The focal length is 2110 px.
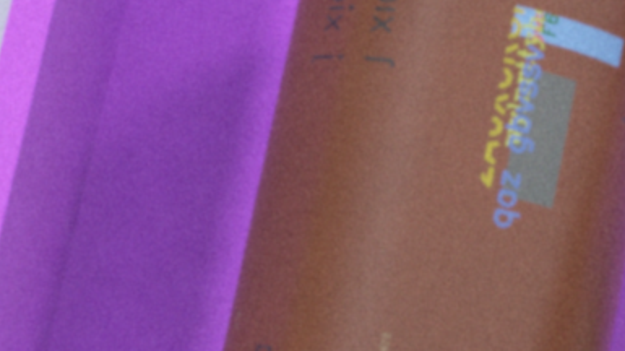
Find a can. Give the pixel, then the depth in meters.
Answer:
(442, 215), 0.380 meters

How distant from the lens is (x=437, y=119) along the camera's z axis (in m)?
0.38

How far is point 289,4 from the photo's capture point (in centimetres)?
46.3

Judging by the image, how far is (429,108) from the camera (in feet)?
1.26

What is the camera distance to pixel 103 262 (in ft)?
1.50

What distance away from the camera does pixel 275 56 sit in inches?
18.17
